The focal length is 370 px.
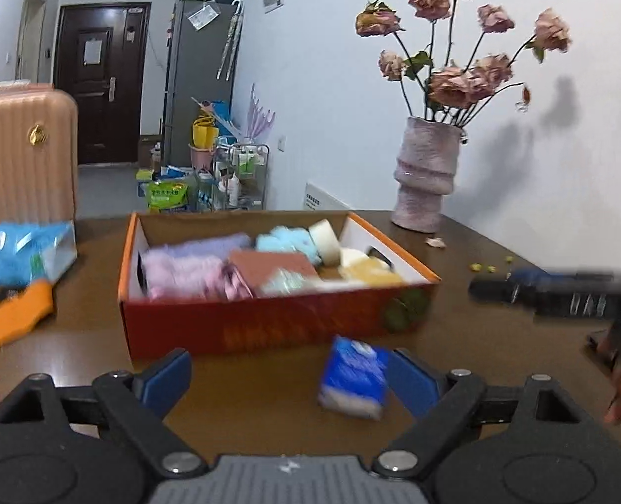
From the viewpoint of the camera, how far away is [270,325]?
33.4cm

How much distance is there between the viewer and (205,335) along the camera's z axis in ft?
1.031

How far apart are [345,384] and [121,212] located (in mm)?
2866

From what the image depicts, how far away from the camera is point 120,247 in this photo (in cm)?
51.1

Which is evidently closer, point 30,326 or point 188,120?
point 30,326

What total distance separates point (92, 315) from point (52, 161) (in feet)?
0.811

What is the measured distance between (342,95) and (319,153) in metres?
0.301

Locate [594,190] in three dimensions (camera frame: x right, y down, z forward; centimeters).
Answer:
(57.5, -12.8, 58.0)

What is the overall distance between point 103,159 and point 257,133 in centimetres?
281.7

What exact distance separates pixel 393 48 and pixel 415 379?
1.272 m

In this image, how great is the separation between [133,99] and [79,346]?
4.538 m

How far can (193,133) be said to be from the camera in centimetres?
264.2

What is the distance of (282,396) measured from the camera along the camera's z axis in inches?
11.87

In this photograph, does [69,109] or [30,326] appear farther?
[69,109]

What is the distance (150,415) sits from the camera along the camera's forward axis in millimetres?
71

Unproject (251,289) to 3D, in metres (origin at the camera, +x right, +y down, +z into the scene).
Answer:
(-0.056, 0.035, 0.347)

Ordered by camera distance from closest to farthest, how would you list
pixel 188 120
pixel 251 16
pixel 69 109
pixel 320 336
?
pixel 320 336
pixel 69 109
pixel 251 16
pixel 188 120

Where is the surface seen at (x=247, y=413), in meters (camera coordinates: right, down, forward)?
(-0.050, 0.131, 0.277)

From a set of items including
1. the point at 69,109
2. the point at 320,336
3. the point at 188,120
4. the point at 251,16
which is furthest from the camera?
the point at 188,120

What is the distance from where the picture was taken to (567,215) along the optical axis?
64.8cm

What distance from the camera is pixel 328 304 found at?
346 millimetres

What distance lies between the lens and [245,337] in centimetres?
33.1

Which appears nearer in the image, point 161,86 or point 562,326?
point 562,326
